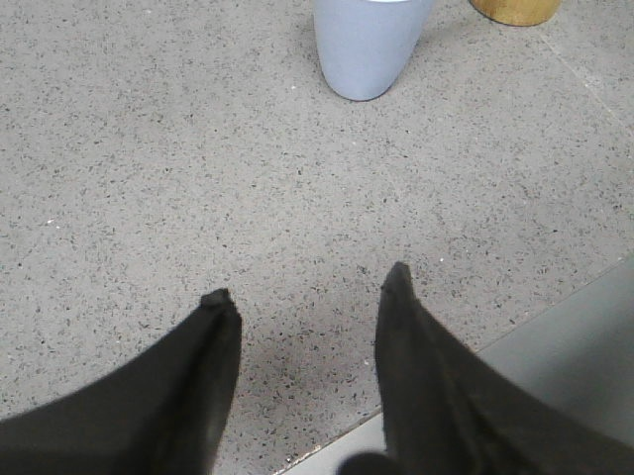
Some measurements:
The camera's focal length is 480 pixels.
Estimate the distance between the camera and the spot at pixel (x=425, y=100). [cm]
36.9 cm
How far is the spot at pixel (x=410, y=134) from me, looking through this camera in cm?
35.6 cm
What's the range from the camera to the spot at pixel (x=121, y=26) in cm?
38.5 cm
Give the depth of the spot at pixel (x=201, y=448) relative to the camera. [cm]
9.1 cm
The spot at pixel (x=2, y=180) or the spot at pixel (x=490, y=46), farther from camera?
The spot at pixel (x=490, y=46)
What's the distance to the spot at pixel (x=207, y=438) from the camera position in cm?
9.5 cm
